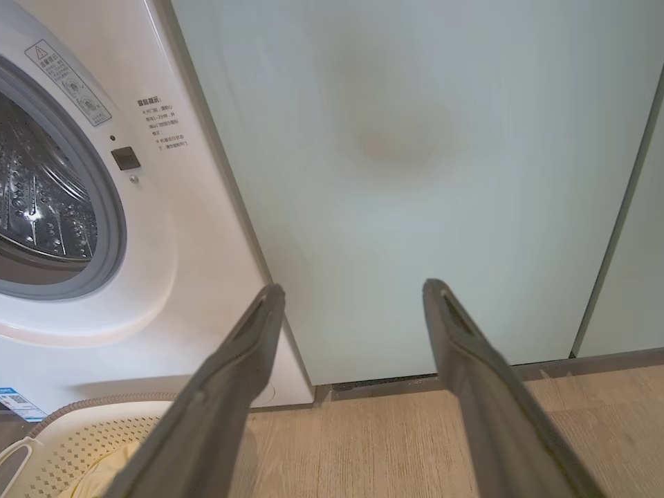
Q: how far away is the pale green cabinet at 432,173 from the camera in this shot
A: 34.8 cm
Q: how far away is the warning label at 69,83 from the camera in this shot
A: 32.5 cm
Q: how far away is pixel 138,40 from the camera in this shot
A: 28.8 cm
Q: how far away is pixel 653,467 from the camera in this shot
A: 43.5 cm
